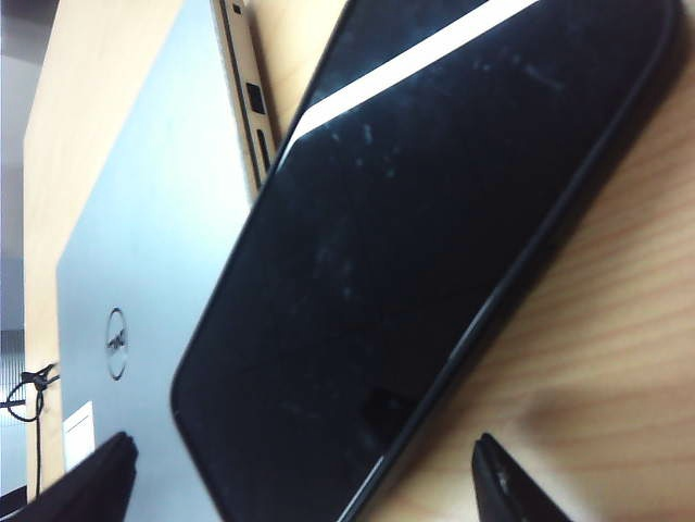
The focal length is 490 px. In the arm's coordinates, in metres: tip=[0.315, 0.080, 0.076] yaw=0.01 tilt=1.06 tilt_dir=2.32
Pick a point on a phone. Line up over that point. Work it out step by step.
Phone: pixel (434, 218)
Where the gripper would land: (383, 439)
Offset right in the image ≈ 0.013 m
Offset up in the image ≈ 0.048 m
Image right, in the arm's axes = (cos(yaw), sin(yaw)) = (cos(0.01), sin(0.01)) = (1.000, 0.010)
Image up, in the arm's axes = (-sin(yaw), cos(yaw)) = (-0.010, 1.000)
Move = offset right × image right + offset up × image up = 0.013 × (1.000, 0.010) + 0.048 × (-0.010, 1.000) = (0.013, 0.048) m
Target = tip + move = (0.315, 0.080) + (0.013, 0.048) = (0.328, 0.128) m
Length of the move = √(0.013² + 0.048²) = 0.050 m
Lined up before moving (within 0.02 m)? 0.050 ≥ 0.02, so no
